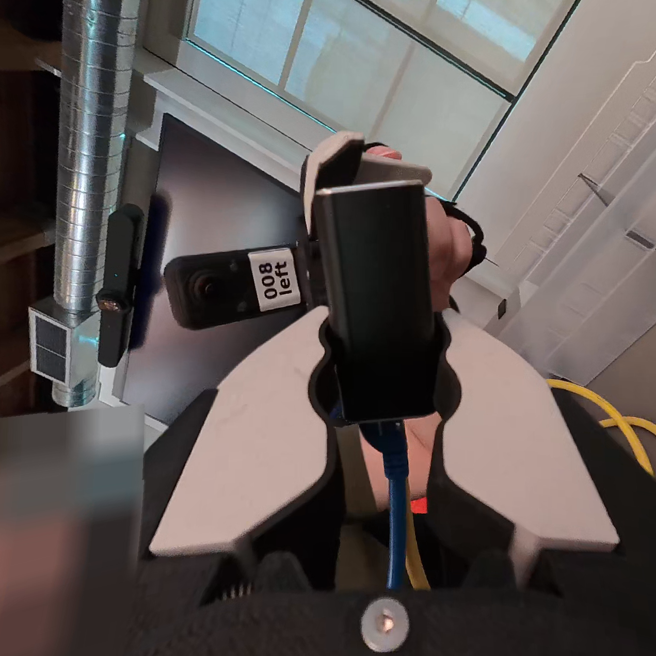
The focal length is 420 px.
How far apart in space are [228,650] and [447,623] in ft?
0.084

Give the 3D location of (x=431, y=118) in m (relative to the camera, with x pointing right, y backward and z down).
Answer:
(0.685, -2.609, -1.339)

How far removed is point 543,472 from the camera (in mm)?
68

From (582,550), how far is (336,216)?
0.084 metres

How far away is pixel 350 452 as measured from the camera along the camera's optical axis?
49.1 cm

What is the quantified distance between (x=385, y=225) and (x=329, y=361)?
36mm

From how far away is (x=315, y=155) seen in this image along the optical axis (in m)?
0.178

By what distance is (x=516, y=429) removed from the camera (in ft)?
0.254

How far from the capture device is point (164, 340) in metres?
2.150

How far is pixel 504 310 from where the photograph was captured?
26.74 inches

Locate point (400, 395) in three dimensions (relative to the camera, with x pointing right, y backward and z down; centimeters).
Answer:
(2.2, -11.5, 1.9)

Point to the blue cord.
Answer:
[398,504]

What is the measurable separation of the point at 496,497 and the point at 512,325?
31.1cm

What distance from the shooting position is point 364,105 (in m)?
2.733

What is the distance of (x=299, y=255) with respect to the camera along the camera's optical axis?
0.292 meters
